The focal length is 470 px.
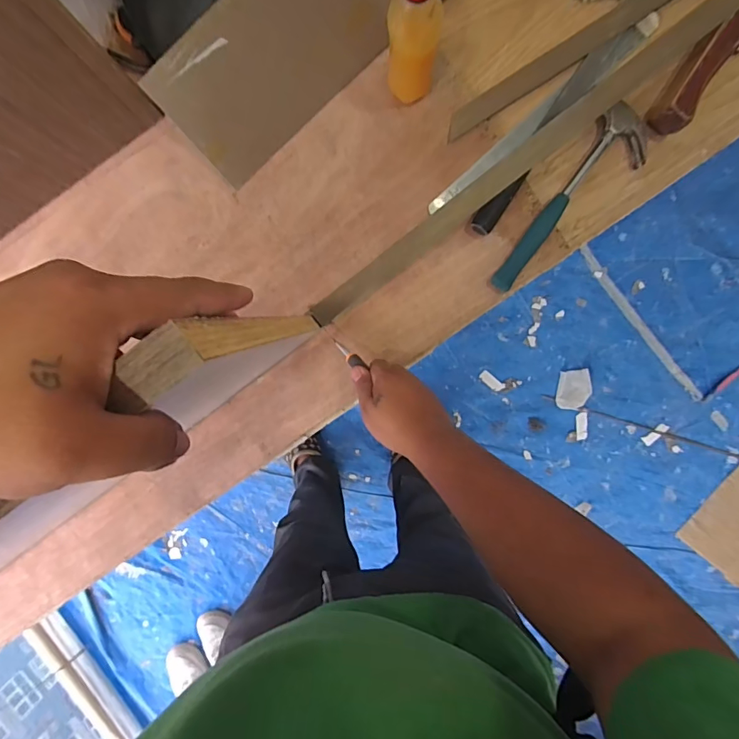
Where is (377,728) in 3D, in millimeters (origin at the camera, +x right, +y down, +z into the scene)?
(4, 180, 235)

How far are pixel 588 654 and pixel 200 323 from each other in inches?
12.17

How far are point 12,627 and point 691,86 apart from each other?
1.07 meters

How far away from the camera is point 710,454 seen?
47.12 inches

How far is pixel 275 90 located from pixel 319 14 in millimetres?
87

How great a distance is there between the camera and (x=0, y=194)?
0.53 metres

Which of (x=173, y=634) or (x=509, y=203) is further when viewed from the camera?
(x=173, y=634)

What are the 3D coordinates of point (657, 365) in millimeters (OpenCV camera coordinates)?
(732, -10, 1195)

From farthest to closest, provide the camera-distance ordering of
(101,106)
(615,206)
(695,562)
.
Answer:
(695,562) → (615,206) → (101,106)

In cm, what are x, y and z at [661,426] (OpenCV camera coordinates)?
(74.7, 14.5, 120.2)

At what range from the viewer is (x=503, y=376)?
1.21 meters

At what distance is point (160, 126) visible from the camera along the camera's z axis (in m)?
0.56

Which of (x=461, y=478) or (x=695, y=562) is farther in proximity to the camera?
(x=695, y=562)

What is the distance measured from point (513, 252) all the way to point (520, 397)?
715mm

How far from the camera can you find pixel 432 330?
0.58 m

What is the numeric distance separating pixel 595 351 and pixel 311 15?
1003 millimetres

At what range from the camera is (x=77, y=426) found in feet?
0.52

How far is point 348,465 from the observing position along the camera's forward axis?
122.8 centimetres

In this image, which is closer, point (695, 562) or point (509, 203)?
point (509, 203)

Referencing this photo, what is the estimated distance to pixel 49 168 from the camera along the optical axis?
541mm

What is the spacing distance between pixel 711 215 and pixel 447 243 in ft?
3.20

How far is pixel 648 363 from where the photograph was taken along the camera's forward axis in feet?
3.92

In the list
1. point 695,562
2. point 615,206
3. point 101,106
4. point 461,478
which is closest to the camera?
point 461,478
